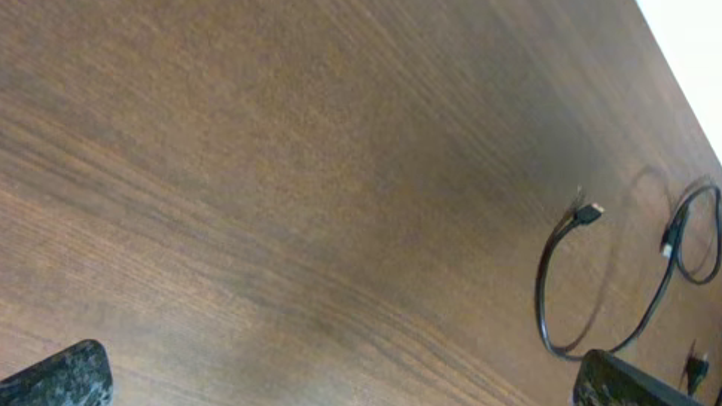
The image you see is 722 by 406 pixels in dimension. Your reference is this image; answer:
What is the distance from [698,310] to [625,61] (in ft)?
1.235

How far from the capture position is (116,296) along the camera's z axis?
24.6 centimetres

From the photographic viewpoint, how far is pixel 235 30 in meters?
0.266

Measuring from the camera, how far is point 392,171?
0.336 meters

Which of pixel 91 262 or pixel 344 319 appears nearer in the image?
pixel 91 262

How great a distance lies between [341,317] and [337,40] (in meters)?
0.180

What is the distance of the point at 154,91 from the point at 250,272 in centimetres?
11.4

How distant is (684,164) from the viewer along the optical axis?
1.883 feet

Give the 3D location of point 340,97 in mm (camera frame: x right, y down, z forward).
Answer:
(-13, -67, 307)

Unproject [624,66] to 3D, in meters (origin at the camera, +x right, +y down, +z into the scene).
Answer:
(0.262, -0.136, 0.481)

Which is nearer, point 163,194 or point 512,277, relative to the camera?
point 163,194

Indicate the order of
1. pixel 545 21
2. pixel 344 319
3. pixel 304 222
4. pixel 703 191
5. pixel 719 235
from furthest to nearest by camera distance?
pixel 719 235 → pixel 703 191 → pixel 545 21 → pixel 344 319 → pixel 304 222

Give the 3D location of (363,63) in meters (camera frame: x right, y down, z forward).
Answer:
(0.002, -0.091, 0.314)

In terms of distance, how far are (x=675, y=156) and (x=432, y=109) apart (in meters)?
0.376

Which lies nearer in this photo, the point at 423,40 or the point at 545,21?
the point at 423,40

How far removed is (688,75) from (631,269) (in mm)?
222

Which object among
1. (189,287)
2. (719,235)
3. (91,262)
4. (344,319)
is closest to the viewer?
(91,262)

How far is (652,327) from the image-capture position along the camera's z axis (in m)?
0.578

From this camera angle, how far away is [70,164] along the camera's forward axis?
22.9cm

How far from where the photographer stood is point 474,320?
400 millimetres

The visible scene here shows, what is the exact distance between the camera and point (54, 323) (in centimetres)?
23.2

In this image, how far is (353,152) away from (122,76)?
0.466ft

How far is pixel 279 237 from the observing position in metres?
0.294
